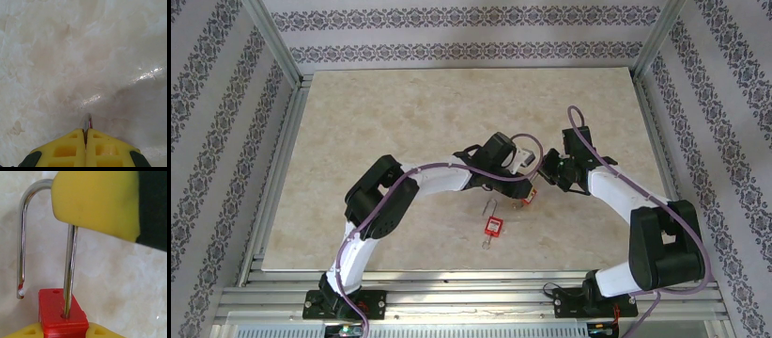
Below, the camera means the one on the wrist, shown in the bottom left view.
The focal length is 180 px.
Prompt: What translation of the gripper, in its own frame, lands the fingertips on the shackle seen at [22, 239]?
Response: 2.5 cm to the left, then 4.0 cm up, then 3.5 cm forward

Prompt: How far must the arm move sideways so the gripper is aligned with the held padlock seen at [62, 309]?
Response: 0.1 cm to the left

